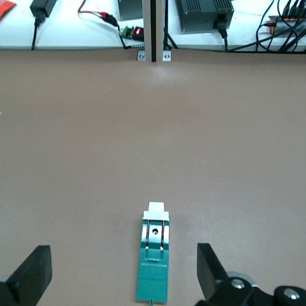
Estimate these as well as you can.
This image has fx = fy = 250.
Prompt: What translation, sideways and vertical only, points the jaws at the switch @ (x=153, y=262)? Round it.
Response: right: 0.03 m, down: 0.10 m

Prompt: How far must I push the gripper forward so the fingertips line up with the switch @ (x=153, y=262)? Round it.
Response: 0.18 m

